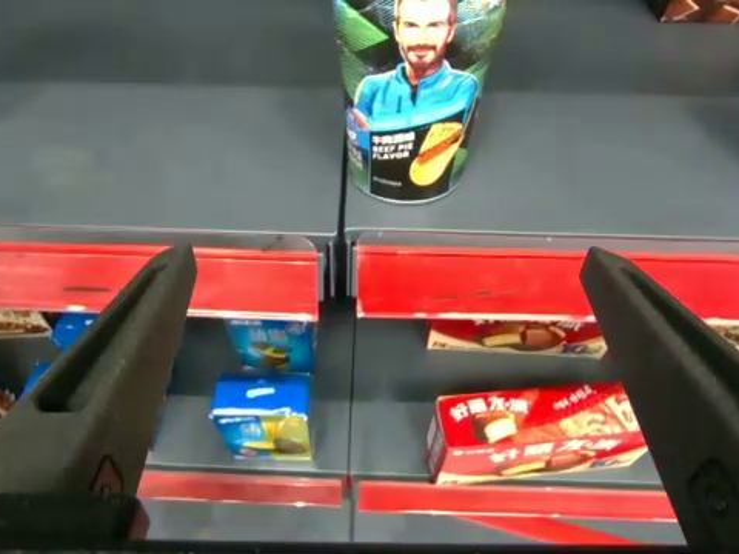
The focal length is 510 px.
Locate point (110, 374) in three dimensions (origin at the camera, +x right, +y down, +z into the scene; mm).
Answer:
(-42, 16, 81)

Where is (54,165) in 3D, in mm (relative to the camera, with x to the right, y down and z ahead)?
(-189, -67, 298)

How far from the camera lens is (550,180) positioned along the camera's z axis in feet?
0.988

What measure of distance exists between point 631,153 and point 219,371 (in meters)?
0.512

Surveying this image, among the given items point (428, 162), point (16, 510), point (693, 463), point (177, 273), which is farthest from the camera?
point (428, 162)

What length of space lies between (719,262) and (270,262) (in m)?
0.234

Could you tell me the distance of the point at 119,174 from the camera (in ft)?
0.966

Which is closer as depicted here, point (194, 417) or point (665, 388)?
point (665, 388)

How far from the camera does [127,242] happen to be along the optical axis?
0.269 m

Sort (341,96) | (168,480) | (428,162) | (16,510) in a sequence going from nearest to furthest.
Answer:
(16,510)
(428,162)
(341,96)
(168,480)

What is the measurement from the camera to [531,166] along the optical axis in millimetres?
308

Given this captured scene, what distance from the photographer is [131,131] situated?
0.320 m

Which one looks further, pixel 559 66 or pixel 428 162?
pixel 559 66

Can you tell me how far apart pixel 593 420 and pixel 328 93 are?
40.7 centimetres

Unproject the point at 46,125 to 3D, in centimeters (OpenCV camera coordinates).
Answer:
(-20.9, -9.8, 32.0)

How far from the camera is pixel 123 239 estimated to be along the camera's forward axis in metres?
0.269

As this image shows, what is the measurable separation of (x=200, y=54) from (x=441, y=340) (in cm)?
44.2

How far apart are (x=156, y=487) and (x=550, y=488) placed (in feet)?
1.479

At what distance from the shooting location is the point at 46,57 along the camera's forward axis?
0.366 m

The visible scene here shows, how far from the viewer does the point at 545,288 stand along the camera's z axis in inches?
10.99

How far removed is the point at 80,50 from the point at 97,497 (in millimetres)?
415

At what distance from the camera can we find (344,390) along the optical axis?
2.087ft

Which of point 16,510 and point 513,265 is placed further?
point 513,265
